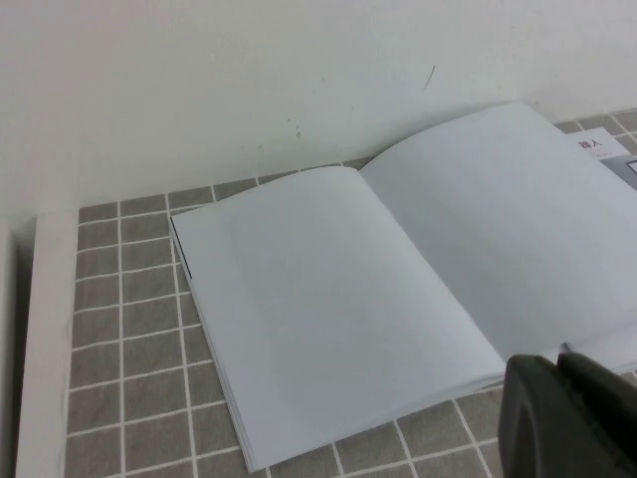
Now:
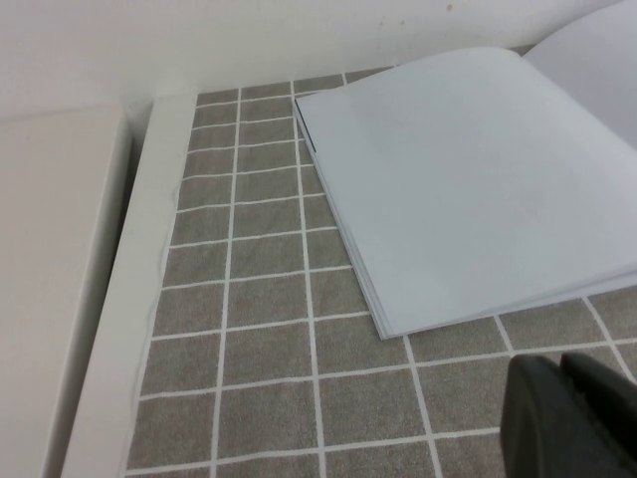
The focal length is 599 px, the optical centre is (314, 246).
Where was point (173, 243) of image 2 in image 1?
[71, 386]
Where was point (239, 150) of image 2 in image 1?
[123, 277]
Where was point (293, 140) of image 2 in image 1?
[171, 264]
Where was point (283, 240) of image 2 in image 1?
[167, 377]
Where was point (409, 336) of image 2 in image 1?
[270, 467]
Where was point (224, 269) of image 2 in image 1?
[119, 412]
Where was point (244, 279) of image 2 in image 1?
[136, 421]
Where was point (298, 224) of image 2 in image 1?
[179, 359]
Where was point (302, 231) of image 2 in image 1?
[183, 366]
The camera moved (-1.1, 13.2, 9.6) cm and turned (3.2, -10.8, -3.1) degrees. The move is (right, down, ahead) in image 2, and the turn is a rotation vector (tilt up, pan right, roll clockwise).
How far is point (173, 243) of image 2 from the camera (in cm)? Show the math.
Same point in image 1: (71, 386)
Lens distortion: small
Without the rotation = (71, 386) rotated by (-3.2, 10.8, 3.1) degrees = (185, 403)
Shift in y = 403 - 243 = 160 px
Pixels from centre = 403 - 246 = 157 px
Depth = (focal length * move down - pixels from centre * move ahead) / shift = (599 * 13.2 - 157 * 9.6) / 160 = (7906.8 - 1507.2) / 160 = 6399.6 / 160 = 40.0 cm
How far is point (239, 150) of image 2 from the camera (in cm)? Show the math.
Same point in image 1: (123, 277)
Lens distortion: small
Without the rotation = (123, 277) rotated by (-3.2, 10.8, 3.1) degrees = (239, 302)
Shift in y = 302 - 150 = 152 px
Pixels from centre = 302 - 246 = 56 px
Depth = (focal length * move down - pixels from centre * move ahead) / shift = (599 * 13.2 - 56 * 9.6) / 152 = (7906.8 - 537.6) / 152 = 7369.2 / 152 = 48.5 cm
